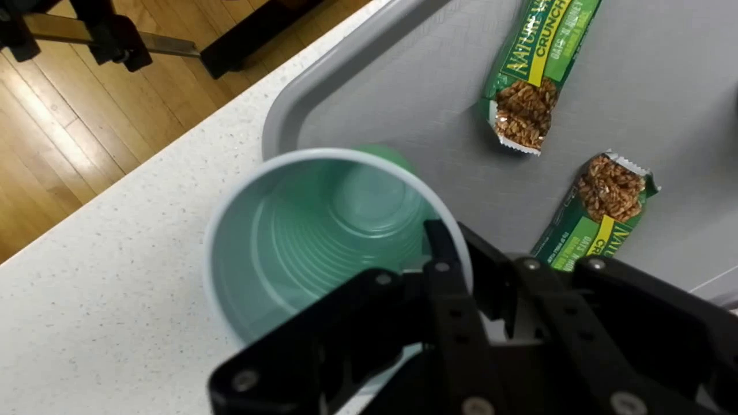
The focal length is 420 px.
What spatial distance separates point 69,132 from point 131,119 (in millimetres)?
195

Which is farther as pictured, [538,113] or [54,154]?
[54,154]

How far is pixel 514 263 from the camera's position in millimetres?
130

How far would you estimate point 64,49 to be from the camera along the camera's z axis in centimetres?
112.5

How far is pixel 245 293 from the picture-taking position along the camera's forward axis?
0.18m

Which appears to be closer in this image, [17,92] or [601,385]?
[601,385]

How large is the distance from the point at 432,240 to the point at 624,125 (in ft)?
0.66

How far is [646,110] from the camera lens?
269 mm

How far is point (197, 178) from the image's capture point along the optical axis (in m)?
0.30

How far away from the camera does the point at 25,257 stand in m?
0.33

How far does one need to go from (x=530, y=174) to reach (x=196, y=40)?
1.07 m

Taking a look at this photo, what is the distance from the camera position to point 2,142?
121.2cm

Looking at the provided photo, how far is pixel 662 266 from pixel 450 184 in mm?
164

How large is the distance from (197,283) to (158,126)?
1.00m

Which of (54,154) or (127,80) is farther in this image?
(54,154)

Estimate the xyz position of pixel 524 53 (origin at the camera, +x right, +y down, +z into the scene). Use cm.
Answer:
(8.6, -8.4, 23.9)

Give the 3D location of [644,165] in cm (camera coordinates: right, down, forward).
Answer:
(18.1, -2.5, 28.0)

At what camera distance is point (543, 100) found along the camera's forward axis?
0.813ft

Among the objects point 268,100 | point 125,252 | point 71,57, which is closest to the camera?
point 268,100

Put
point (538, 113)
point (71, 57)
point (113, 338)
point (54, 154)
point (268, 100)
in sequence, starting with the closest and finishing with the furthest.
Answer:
point (538, 113)
point (268, 100)
point (113, 338)
point (71, 57)
point (54, 154)

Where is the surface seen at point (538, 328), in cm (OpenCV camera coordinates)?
(4.1, 3.1, 10.3)

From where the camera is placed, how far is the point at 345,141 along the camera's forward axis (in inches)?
11.27

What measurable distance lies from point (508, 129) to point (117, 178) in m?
1.28
